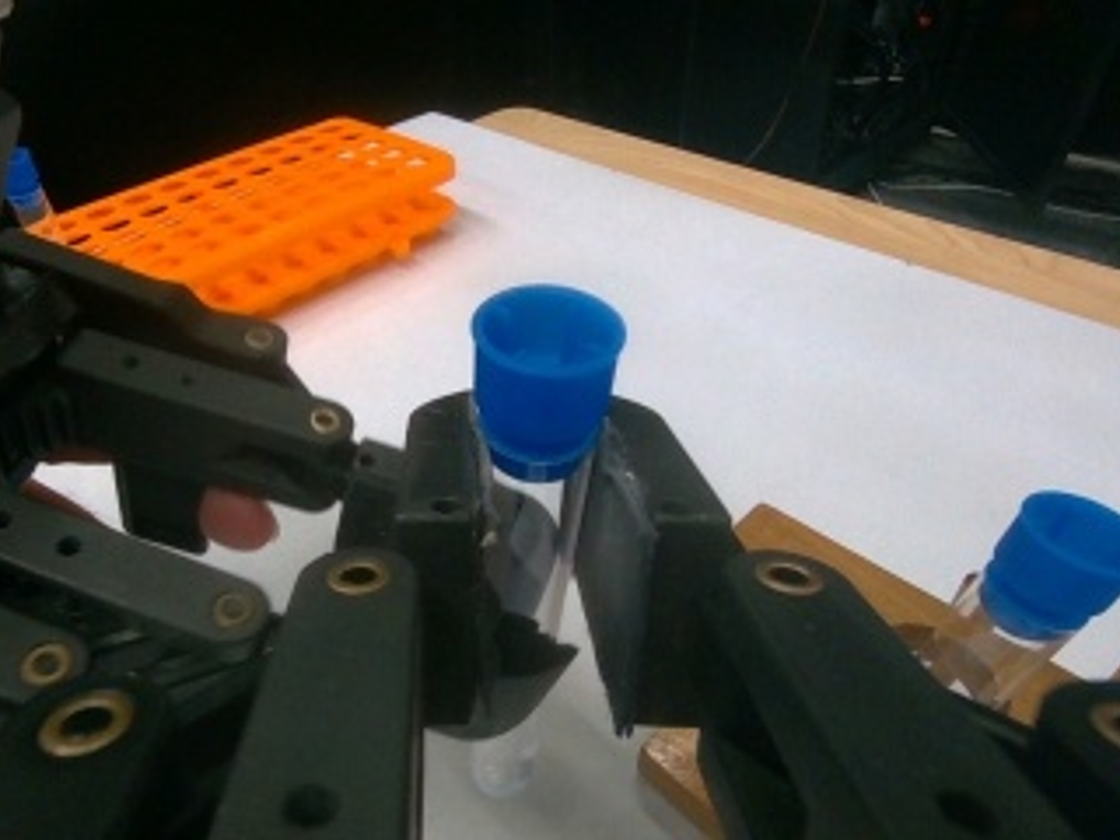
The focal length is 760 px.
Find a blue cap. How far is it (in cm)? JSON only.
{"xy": [1076, 551], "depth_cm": 10.7}
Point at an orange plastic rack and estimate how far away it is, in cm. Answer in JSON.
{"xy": [257, 225], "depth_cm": 39.3}
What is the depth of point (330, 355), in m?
0.381
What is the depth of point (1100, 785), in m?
0.051
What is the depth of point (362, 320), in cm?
40.2
